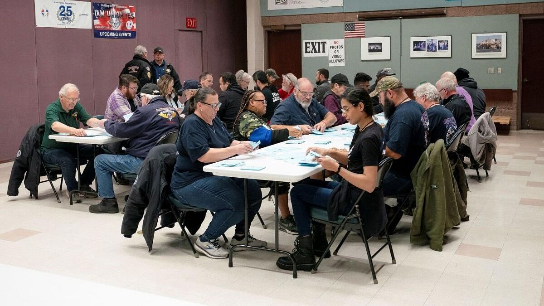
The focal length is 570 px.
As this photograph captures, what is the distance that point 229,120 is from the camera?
22.8ft

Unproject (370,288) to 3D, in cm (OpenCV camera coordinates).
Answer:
(63, 87, 364)

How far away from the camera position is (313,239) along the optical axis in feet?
14.0

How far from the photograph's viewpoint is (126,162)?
5.41 meters

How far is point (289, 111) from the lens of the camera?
5.61 m

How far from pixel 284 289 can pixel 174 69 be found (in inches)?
342

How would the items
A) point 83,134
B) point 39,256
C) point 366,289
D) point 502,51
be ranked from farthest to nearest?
point 502,51, point 83,134, point 39,256, point 366,289

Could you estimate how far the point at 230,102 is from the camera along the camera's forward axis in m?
6.89

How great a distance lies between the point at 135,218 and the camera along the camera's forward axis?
4.38 m

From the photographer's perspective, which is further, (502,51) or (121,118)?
(502,51)

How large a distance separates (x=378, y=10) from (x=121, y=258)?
9.18 meters

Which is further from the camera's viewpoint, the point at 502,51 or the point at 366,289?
the point at 502,51

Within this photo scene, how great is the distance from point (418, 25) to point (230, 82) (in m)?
5.57

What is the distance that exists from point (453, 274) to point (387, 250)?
639 millimetres

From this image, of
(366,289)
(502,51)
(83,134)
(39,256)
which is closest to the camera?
(366,289)

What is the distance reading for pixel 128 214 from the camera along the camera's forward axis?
436cm

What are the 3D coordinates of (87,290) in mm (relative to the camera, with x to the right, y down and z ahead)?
(-566, 422, 1747)

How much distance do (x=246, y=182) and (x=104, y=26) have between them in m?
7.13

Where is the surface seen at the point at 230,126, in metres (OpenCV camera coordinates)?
(-0.51, -0.32, 6.92)

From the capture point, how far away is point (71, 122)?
616 cm

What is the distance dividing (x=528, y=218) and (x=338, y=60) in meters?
7.74

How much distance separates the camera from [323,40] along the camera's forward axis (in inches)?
493

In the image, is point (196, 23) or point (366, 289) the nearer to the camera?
point (366, 289)
